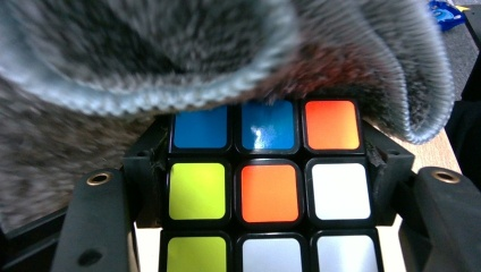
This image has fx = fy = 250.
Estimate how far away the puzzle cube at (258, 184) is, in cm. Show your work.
Actual size ≈ 6.5 cm
Endpoints: (161, 186), (369, 183)
Size in pixels = √((369 − 161)² + (186 − 183)²) = 208 px
Depth = focal length × actual size / size in pixels = 250 × 6.5 / 208 = 7.8 cm
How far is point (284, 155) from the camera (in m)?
0.080
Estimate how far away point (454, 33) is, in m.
1.123
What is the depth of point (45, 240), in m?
0.062
